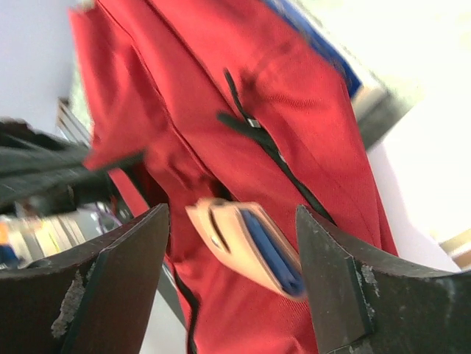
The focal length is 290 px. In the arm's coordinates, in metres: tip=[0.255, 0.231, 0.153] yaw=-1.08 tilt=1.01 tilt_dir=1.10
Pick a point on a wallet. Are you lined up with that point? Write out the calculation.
Wallet: pixel (239, 232)
Spot straight below the gripper: (277, 200)
Error right in the image ≈ -0.019 m
Error up in the image ≈ -0.021 m
Image right, in the arm's axes = (cos(yaw), sin(yaw)) = (cos(-1.08), sin(-1.08)) = (0.471, -0.882)
Image up, in the arm's axes = (-sin(yaw), cos(yaw)) = (0.882, 0.471)
Move = error right × image right + error up × image up = -0.019 × (0.471, -0.882) + (-0.021) × (0.882, 0.471) = (-0.027, 0.007) m
Goal = tip + move = (0.255, 0.231) + (-0.027, 0.007) = (0.228, 0.238) m
Distance to move = √((-0.027)² + 0.007²) = 0.028 m
Lined up (within 0.02 m)? 0.028 ≥ 0.02, so no
